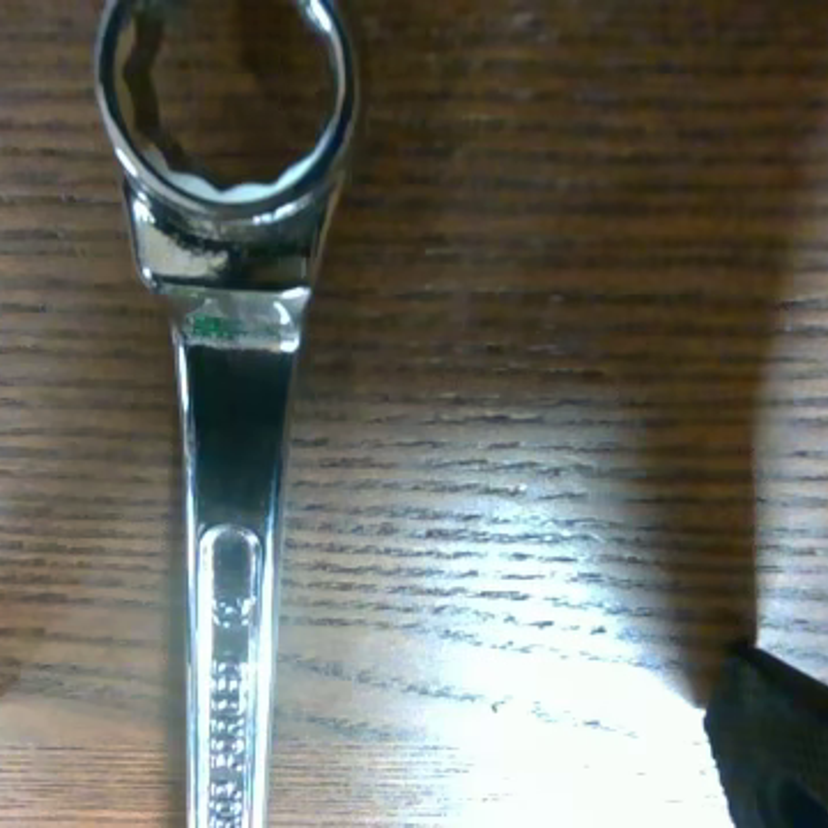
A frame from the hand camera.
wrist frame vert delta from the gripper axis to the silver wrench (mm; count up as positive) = 58
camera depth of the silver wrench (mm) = 60
